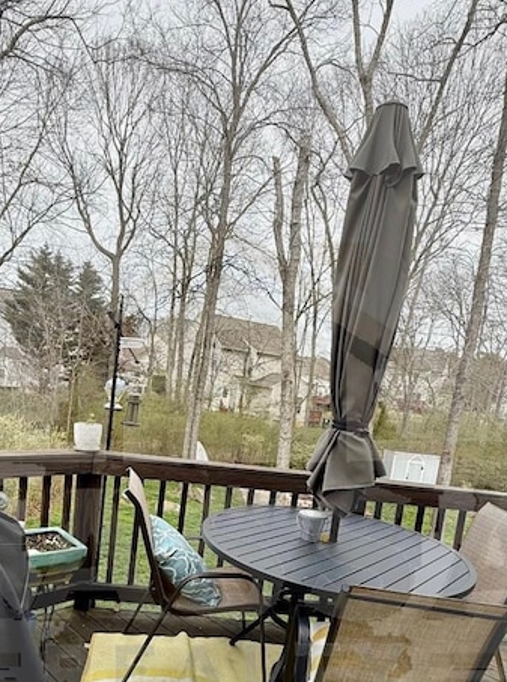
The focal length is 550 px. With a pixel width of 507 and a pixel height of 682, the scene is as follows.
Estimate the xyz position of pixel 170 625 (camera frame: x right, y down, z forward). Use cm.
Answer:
(-48, 166, 290)

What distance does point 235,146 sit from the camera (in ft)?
35.4

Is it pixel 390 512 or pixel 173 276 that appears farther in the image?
pixel 173 276

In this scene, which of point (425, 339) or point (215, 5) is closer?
point (215, 5)

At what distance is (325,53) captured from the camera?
9969 millimetres

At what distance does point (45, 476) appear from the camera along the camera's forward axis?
9.54 ft

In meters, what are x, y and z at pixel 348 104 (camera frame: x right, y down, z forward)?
(1.51, -3.65, 10.15)

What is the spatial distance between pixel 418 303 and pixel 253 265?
360 centimetres

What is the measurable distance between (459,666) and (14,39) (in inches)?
400

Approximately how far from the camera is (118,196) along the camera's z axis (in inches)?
455

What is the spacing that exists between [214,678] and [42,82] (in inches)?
396

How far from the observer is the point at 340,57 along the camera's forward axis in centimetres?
990

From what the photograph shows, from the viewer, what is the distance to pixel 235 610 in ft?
7.39

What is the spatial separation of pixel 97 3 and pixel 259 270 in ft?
15.9

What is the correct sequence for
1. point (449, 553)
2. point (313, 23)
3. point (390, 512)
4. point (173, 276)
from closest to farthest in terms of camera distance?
point (449, 553)
point (390, 512)
point (313, 23)
point (173, 276)

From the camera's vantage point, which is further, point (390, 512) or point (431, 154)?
point (431, 154)

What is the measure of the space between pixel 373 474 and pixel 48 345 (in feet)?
36.4

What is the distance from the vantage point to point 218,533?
2350mm

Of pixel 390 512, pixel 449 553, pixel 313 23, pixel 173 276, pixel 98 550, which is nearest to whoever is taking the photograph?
pixel 449 553

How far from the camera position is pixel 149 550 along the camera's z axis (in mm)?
2274

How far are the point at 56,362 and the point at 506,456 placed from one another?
9.57 m

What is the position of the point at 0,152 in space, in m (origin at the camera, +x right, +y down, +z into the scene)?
(-4.28, -2.99, 9.95)

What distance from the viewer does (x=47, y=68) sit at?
9.67 m
